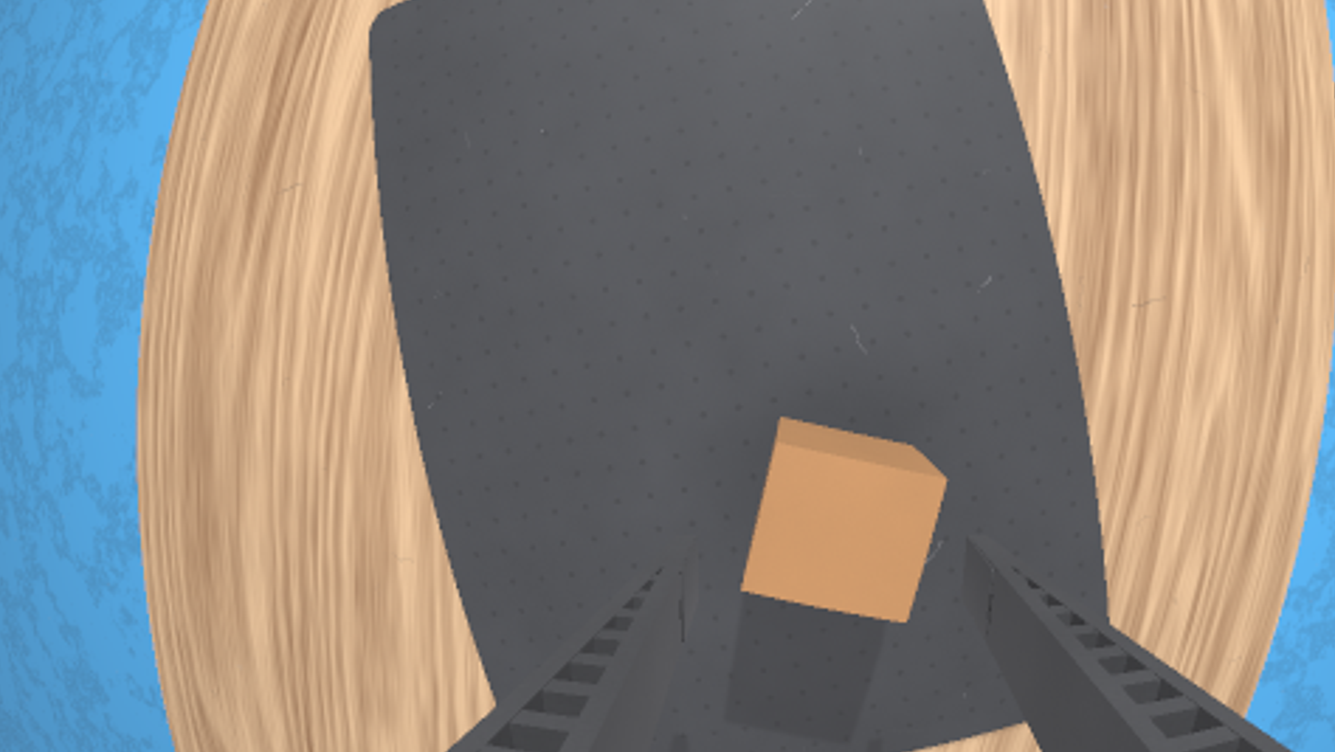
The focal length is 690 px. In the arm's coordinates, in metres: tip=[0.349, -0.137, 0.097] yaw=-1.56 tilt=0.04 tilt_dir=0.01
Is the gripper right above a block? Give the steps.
Block: pixel (843, 522)
Where the gripper would land: (828, 545)
Offset right in the picture ≈ 0.004 m
Offset up in the picture ≈ 0.006 m
Picture right, in the arm's axes = (cos(yaw), sin(yaw)) = (cos(-1.56), sin(-1.56)) = (0.011, -1.000)
Picture up, in the arm's axes = (-sin(yaw), cos(yaw)) = (1.000, 0.011)
Move = offset right * picture right + offset up * picture up = 0.004 * (0.011, -1.000) + 0.006 * (1.000, 0.011) = (0.006, -0.004) m
Target = tip + move = (0.349, -0.137) + (0.006, -0.004) = (0.355, -0.141) m
Distance to move = sqrt(0.006^2 + (-0.004)^2) = 0.007 m
Lined up (within 0.02 m)? 0.007 < 0.02, so yes
